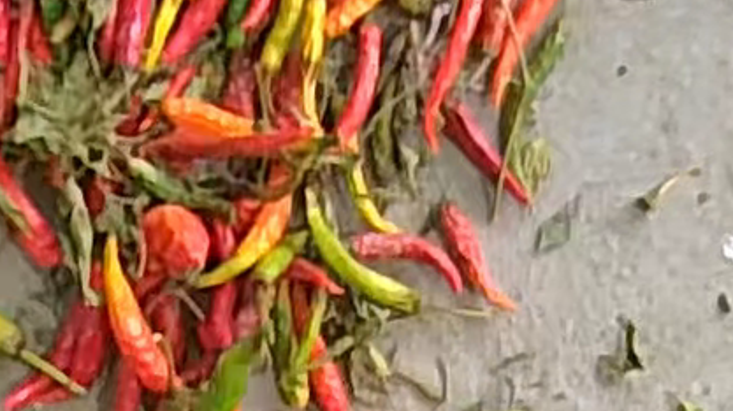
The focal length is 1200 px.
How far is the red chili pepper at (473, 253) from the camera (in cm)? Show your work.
Edges: (443, 202), (499, 309)
Actual span ~ 5.2 cm
Span in pixels = sqrt((499 - 443)**2 + (309 - 202)**2) = 121 px
Depth = focal length * actual span / span in pixels = 1200 * 5.2 / 121 = 51.6 cm
